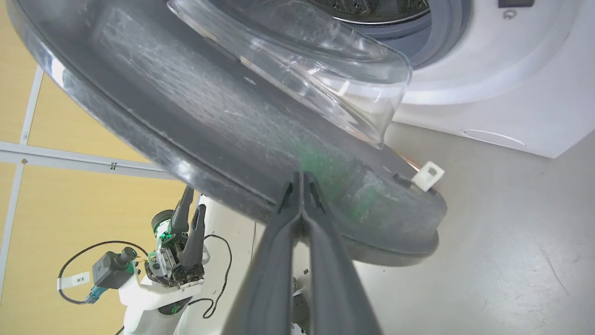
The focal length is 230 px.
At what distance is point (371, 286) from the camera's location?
63.5cm

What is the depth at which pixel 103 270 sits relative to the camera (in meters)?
0.271

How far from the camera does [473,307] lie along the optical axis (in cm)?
48.4

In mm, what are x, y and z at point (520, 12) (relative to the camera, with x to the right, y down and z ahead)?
(166, -113, 159)

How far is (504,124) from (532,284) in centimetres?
34.5

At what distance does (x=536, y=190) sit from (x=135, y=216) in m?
1.261

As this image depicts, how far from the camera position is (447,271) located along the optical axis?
530 millimetres

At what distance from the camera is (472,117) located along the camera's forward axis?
0.373 metres

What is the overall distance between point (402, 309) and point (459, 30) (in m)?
0.627

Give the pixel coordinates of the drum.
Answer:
(372,7)

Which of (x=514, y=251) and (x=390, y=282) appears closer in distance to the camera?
(x=514, y=251)

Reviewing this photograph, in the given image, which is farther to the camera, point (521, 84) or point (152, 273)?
point (152, 273)

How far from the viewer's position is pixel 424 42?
0.260 meters

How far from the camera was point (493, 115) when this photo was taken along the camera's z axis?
33.1 cm

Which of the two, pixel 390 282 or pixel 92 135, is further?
pixel 92 135

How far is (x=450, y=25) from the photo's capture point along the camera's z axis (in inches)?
8.21

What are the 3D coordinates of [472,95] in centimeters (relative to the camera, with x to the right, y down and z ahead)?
(23.5, -9.2, 29.7)

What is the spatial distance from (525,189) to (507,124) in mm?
221
